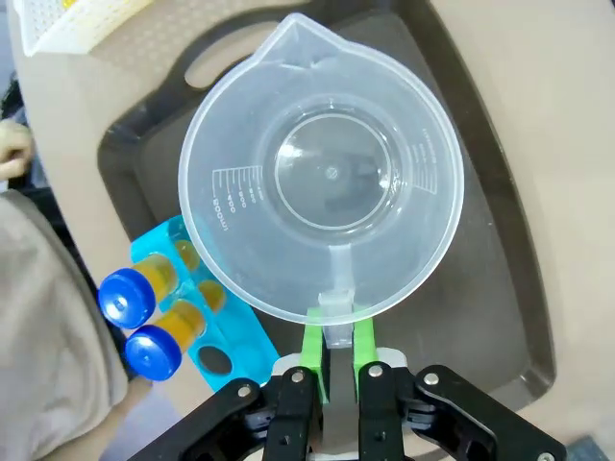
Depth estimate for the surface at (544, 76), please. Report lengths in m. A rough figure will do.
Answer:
0.22 m.
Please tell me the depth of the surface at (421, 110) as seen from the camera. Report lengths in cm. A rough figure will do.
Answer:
11 cm.
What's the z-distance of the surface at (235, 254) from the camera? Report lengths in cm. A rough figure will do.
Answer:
13 cm.
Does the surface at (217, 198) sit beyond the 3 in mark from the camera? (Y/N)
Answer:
Y.
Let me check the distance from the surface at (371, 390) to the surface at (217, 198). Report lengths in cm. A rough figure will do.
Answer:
9 cm.
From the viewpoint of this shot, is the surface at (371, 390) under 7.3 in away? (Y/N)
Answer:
Y.
